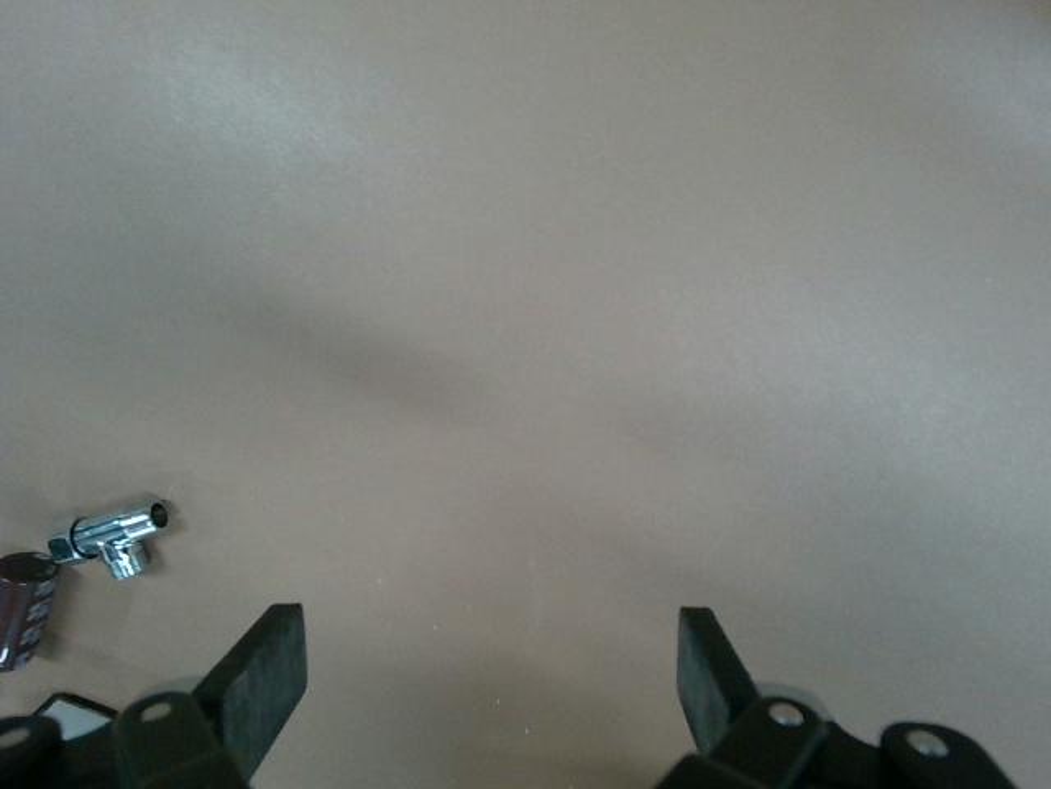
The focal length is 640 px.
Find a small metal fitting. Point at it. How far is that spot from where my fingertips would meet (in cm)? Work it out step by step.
Where the fingertips would meet: at (490, 642), depth ≈ 16.4 cm
Small metal fitting: at (115, 535), depth ≈ 34.5 cm
Forward = object depth − fingertip depth = 34.5 − 16.4 = 18.1 cm
Right of the fingertips ≈ -21.6 cm
Down from the fingertips ≈ 1.1 cm
Distance = √(forward² + right² + down²) = √(18.1² + (-21.6)² + 1.1²) = 28.2 cm
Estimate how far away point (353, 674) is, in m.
0.376
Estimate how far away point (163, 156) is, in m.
0.324
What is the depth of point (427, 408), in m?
0.344
